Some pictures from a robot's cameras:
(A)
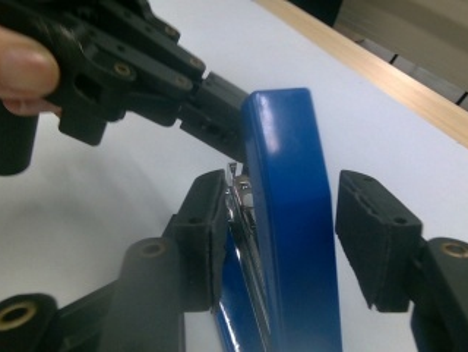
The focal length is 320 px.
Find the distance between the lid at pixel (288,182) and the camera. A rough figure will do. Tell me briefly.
Around 10 centimetres.
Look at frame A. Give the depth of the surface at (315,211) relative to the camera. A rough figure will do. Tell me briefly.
Approximately 9 centimetres.
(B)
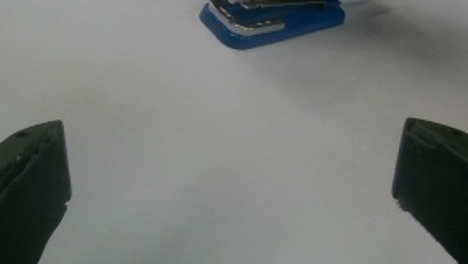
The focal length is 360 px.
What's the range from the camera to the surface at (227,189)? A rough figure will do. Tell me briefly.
It's about 19 centimetres away.
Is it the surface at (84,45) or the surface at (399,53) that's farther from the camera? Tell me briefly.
The surface at (399,53) is farther.
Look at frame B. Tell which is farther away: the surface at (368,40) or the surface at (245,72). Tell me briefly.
The surface at (368,40), it's more distant.
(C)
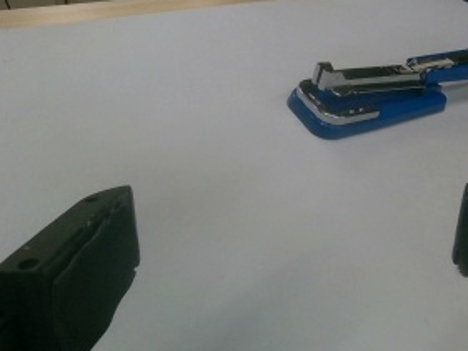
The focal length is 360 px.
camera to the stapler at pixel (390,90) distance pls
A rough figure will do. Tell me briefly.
27 centimetres.
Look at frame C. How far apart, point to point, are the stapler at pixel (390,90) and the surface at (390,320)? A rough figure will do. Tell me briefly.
It's about 18 centimetres.
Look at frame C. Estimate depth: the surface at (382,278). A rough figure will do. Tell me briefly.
It's roughly 18 centimetres from the lens.
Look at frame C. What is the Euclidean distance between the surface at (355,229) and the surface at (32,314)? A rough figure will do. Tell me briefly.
roughly 17 centimetres
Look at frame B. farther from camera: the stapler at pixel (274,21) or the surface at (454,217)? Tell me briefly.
The stapler at pixel (274,21) is farther.
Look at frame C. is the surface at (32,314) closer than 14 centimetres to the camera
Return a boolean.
True
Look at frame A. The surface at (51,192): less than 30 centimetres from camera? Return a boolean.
True
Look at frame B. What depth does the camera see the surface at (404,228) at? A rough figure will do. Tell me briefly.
Around 20 centimetres.
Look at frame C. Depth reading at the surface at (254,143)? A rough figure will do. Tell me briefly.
The depth is 24 centimetres.
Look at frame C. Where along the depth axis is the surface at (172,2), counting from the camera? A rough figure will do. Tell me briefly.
It's 47 centimetres away.
